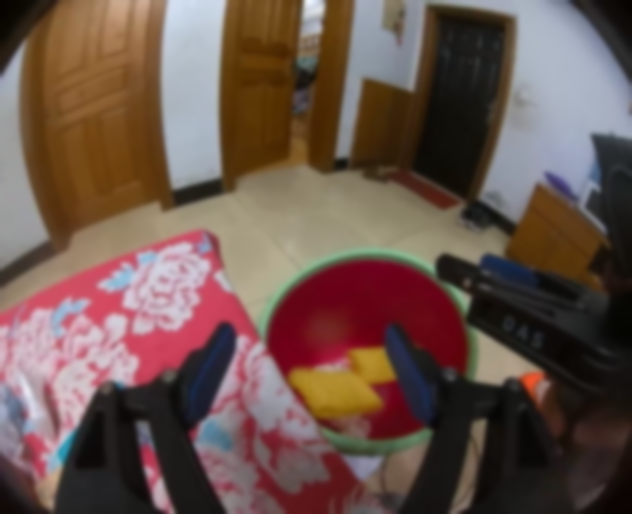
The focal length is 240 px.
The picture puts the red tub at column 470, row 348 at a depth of 0.211 m.
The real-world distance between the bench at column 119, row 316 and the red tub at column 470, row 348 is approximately 0.373 m.
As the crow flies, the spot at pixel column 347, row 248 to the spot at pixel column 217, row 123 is 1.088 m.
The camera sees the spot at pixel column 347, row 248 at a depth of 1.219 m.
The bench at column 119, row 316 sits 0.186 m from the camera.
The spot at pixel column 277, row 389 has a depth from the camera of 0.163 m.
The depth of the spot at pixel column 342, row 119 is 1.729 m.
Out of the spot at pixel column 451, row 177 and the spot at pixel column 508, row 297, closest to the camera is the spot at pixel column 508, row 297.
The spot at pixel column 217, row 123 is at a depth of 1.233 m.
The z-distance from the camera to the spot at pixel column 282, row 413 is 0.149 m.
